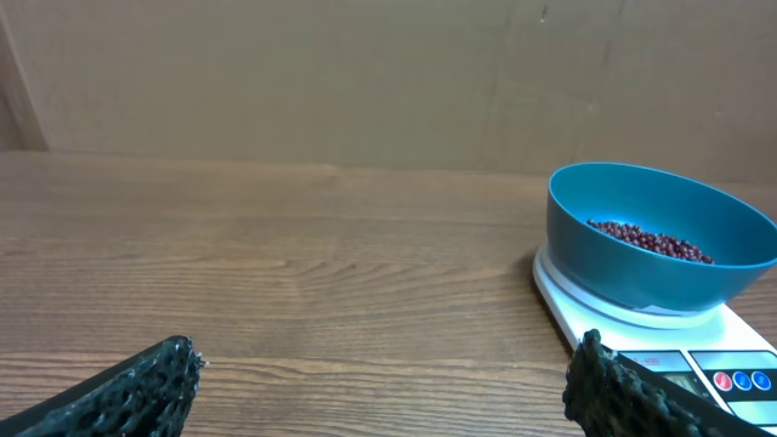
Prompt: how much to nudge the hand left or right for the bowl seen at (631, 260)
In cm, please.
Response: That's 16.7 centimetres to the right.

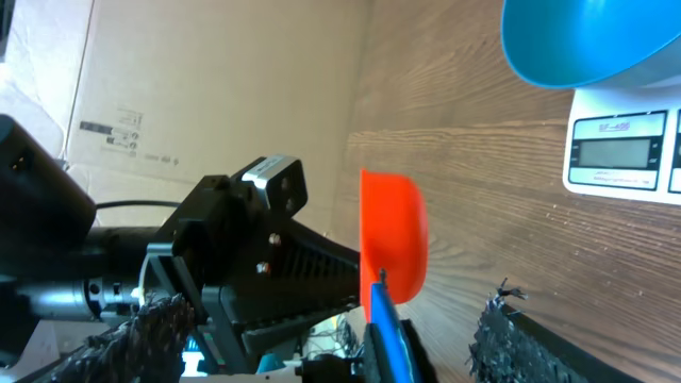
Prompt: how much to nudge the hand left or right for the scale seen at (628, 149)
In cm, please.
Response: That's 21.5 centimetres to the right.

